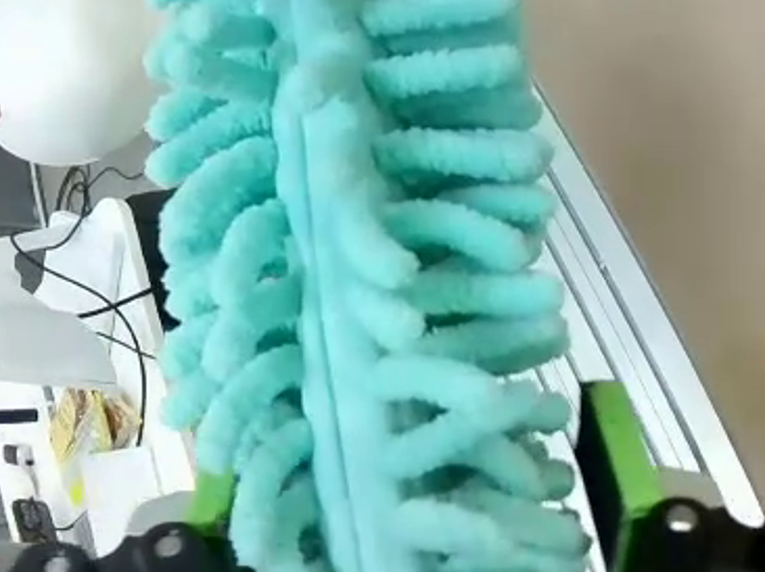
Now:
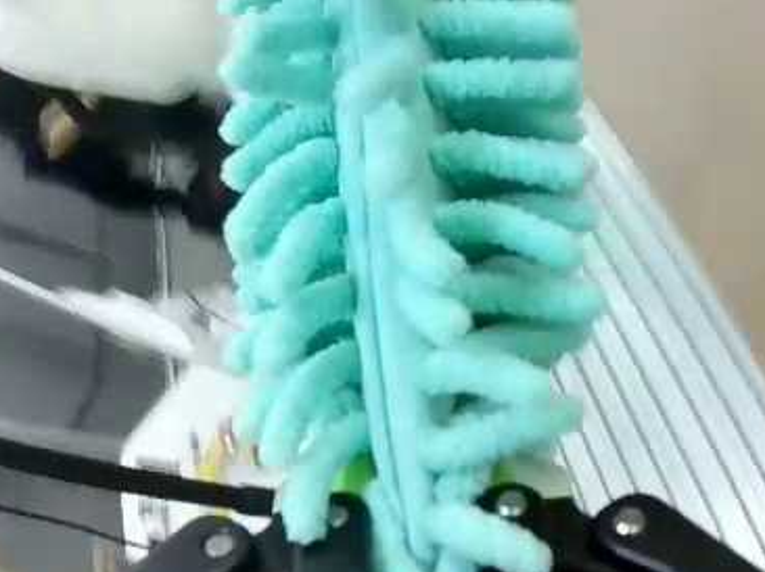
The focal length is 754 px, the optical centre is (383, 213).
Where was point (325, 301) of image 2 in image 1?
moved
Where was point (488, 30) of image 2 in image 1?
moved
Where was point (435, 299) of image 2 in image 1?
moved
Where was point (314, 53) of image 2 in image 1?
moved
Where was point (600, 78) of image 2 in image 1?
out of view
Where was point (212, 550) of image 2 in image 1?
on the gripper
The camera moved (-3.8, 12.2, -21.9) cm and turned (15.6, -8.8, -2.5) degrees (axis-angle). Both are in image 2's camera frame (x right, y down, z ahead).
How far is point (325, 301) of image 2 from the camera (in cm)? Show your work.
Match in image 1: it moved, so can't triangulate
Estimated depth ≈ 12.5 cm
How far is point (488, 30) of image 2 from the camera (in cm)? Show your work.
Match in image 1: it moved, so can't triangulate
Estimated depth ≈ 11.8 cm
